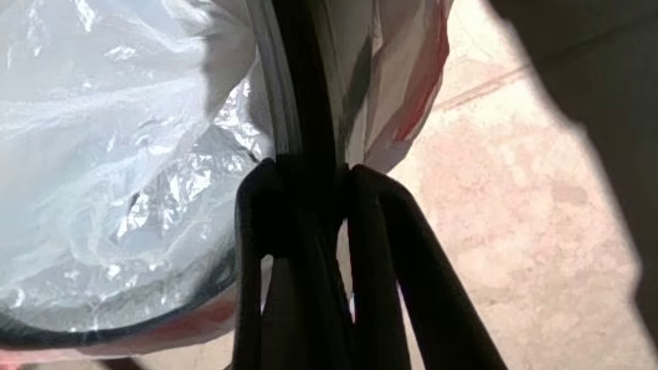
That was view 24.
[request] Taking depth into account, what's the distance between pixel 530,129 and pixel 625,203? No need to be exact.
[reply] ~8cm
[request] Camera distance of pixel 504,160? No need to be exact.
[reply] ~51cm
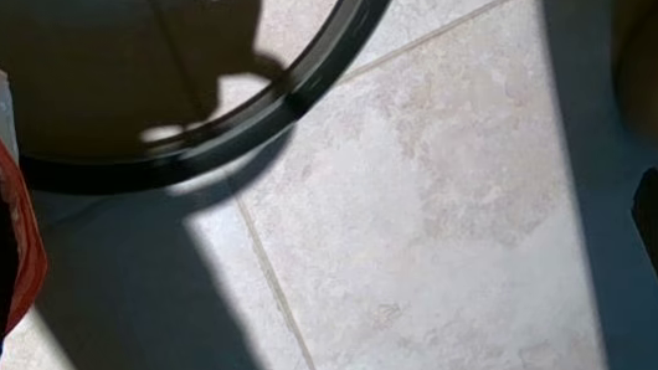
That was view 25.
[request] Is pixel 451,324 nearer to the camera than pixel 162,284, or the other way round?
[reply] Pixel 162,284
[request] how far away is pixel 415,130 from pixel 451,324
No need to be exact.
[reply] ~12cm
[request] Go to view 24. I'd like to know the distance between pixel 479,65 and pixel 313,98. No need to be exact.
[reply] ~37cm
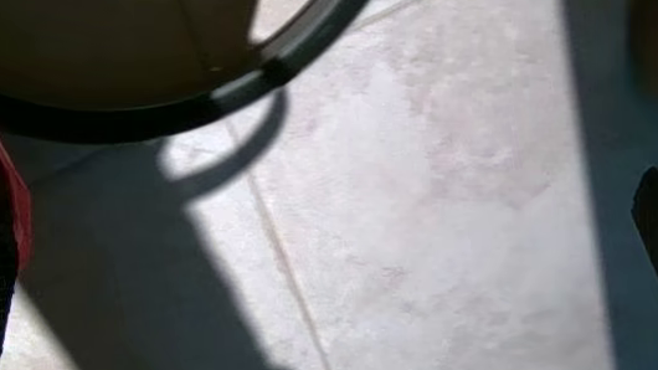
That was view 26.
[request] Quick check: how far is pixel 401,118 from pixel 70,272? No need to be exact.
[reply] ~17cm
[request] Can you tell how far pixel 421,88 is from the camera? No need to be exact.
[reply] ~39cm
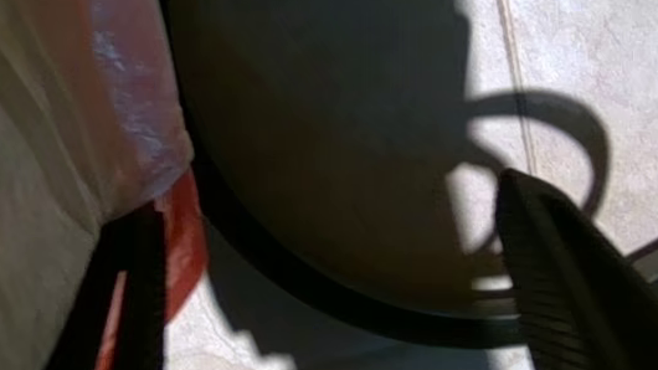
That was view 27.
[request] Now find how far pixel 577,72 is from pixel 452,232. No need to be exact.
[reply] ~7cm
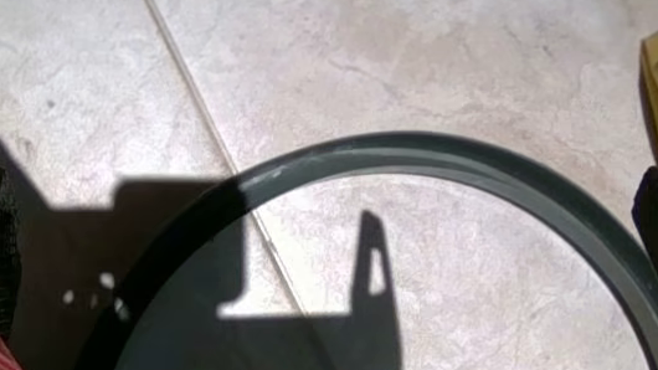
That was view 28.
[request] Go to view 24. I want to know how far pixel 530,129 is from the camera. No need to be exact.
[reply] ~49cm
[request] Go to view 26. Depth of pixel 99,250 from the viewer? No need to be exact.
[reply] ~34cm
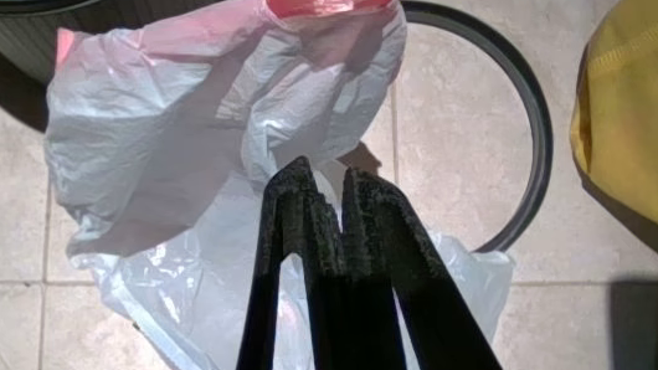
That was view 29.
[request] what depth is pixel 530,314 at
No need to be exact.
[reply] ~68cm
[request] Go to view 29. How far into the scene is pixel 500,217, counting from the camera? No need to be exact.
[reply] ~70cm
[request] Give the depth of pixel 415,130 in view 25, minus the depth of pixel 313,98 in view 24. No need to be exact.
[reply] 28cm
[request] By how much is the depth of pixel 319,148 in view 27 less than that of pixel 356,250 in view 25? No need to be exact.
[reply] 12cm
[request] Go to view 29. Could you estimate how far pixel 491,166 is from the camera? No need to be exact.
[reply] ~71cm
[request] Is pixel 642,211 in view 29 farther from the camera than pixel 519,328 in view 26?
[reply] Yes
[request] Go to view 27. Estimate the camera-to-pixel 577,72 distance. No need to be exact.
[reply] ~28cm
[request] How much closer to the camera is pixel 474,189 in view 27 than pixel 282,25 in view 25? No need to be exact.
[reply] 6cm
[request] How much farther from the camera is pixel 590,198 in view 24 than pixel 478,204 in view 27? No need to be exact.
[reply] 21cm
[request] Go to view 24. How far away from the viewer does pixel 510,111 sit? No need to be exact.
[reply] ~49cm
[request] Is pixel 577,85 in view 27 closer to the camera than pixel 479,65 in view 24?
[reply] Yes
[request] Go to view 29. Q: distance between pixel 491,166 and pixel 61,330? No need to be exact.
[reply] ~39cm
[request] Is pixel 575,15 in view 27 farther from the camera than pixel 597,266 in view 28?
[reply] No
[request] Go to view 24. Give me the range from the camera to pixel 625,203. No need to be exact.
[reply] ~51cm
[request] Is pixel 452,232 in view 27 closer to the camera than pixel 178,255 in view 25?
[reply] Yes
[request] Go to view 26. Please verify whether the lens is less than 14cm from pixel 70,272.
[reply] No
